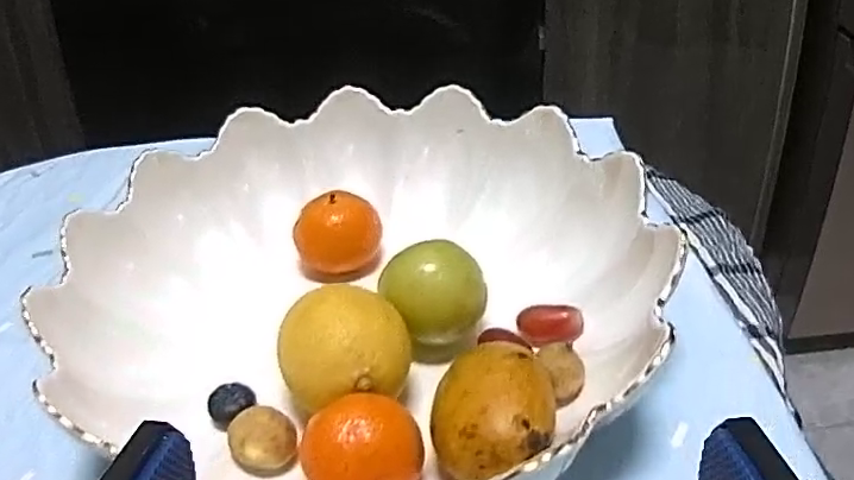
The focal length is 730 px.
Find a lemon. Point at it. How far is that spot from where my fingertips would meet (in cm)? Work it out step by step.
Where the fingertips would meet: at (452, 425), depth ≈ 12.9 cm
Lemon: at (339, 339), depth ≈ 27.0 cm
Forward = object depth - fingertip depth = 27.0 - 12.9 = 14.1 cm
Right of the fingertips ≈ -4.1 cm
Down from the fingertips ≈ 0.7 cm
Total distance = √(forward² + right² + down²) = √(14.1² + (-4.1)² + 0.7²) = 14.7 cm
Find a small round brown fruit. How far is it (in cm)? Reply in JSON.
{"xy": [259, 435], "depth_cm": 26.9}
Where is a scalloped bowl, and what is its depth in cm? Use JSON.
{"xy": [174, 296], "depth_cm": 35.8}
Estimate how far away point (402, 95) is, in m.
0.865
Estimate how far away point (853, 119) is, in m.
0.753
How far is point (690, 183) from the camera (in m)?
0.944
